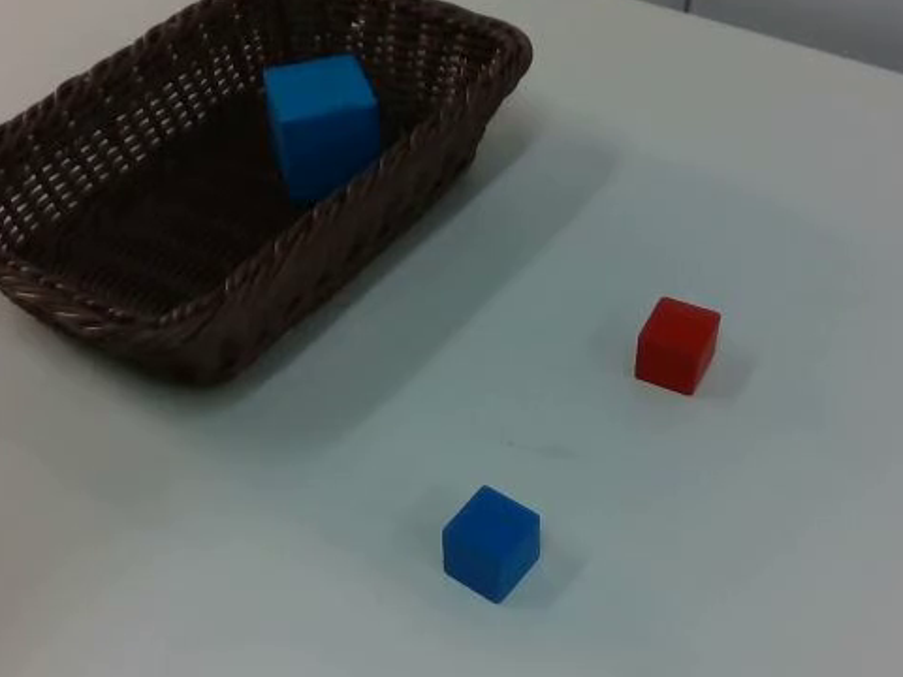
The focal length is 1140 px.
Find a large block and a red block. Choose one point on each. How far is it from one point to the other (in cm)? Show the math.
Large block: pixel (320, 121), depth ≈ 58.0 cm
Red block: pixel (678, 345), depth ≈ 52.0 cm
Difference in the image plane ≈ 20.5 cm
Depth difference = 58.0 − 52.0 = 6.0 cm
Straight-line distance = √(difference in the image plane² + depth difference²) = √(20.5² + 6.0²) = 21.4 cm
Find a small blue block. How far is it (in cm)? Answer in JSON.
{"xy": [490, 542], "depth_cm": 44.8}
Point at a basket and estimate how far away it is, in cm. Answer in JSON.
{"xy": [93, 243], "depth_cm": 60.7}
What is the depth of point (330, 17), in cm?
67.8
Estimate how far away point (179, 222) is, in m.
0.617
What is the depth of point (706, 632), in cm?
45.3
